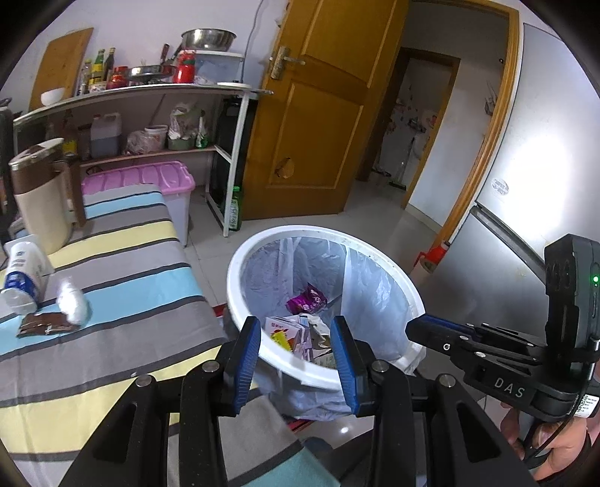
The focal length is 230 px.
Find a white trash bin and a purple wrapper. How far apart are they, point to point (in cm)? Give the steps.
White trash bin: at (240, 270), depth ≈ 24.1 cm
Purple wrapper: at (309, 300), depth ≈ 38.4 cm
Offset across the image ≈ 9.9 cm
Depth offset = 38.4 − 24.1 = 14.3 cm
Straight-line distance = √(offset across the image² + depth offset²) = √(9.9² + 14.3²) = 17.4 cm
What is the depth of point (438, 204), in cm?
206.4
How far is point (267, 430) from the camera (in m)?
0.128
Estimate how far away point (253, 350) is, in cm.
9.9
